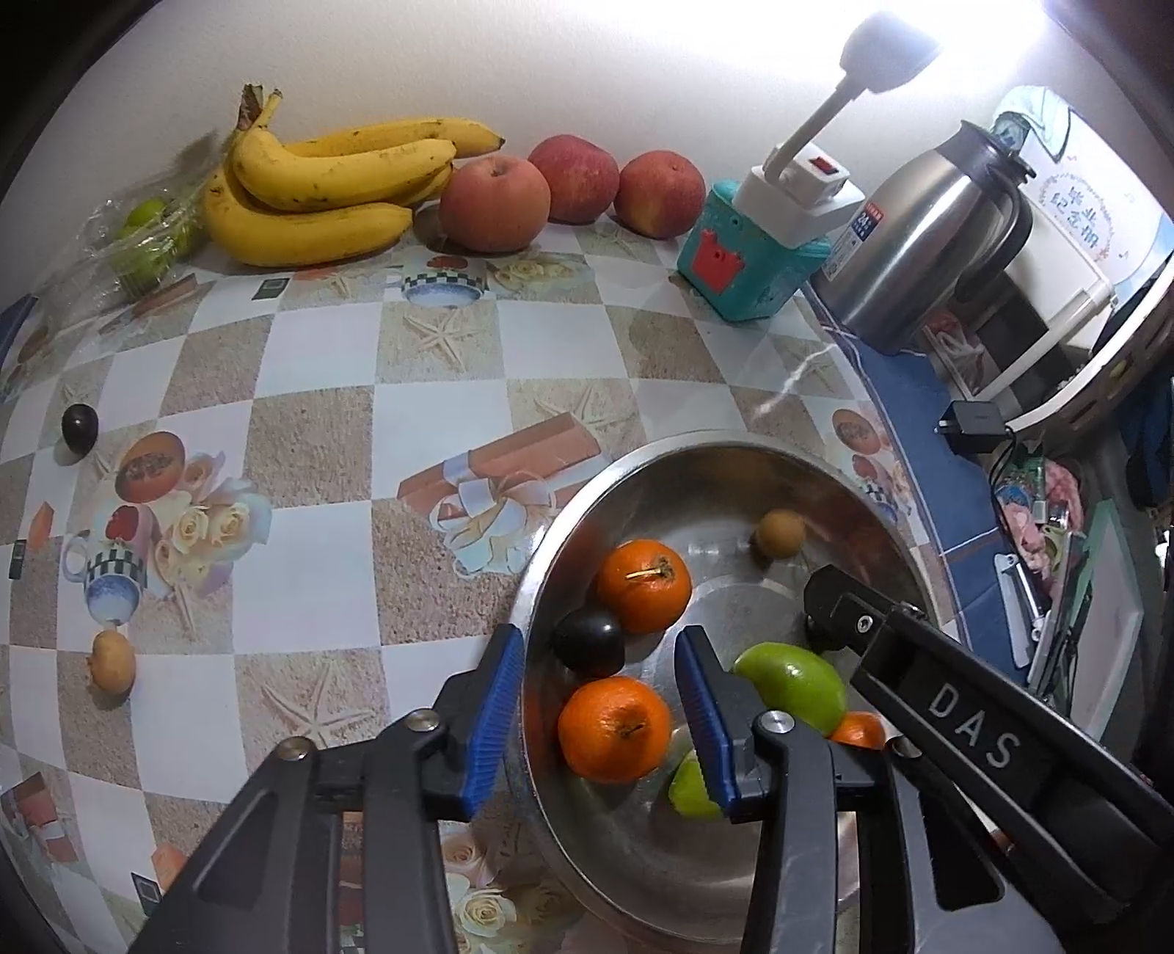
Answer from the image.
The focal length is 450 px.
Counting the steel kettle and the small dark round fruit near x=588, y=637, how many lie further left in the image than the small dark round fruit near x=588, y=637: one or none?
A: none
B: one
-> A
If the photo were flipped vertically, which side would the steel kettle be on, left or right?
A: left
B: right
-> B
